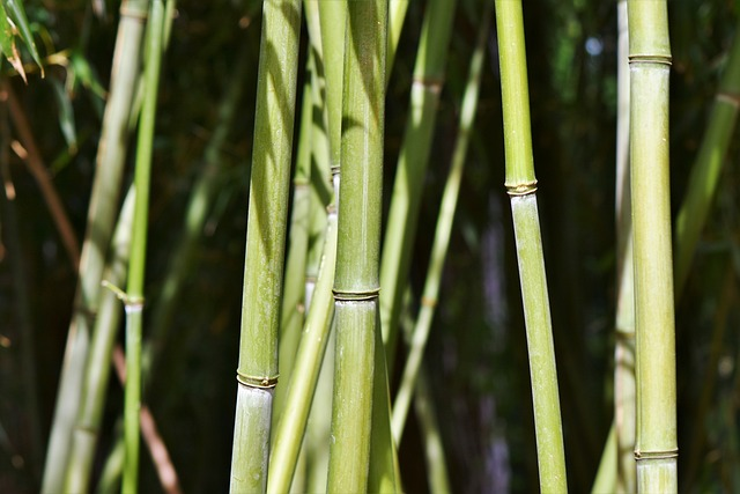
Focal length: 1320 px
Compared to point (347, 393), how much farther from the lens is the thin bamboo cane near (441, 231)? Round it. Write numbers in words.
forty-three centimetres
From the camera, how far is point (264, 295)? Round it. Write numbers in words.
one hundred thirteen centimetres
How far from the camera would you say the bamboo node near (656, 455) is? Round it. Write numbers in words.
one hundred sixteen centimetres
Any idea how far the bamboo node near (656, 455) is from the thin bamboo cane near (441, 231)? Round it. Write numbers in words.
forty-eight centimetres
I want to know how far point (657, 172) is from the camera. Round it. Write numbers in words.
one hundred fourteen centimetres
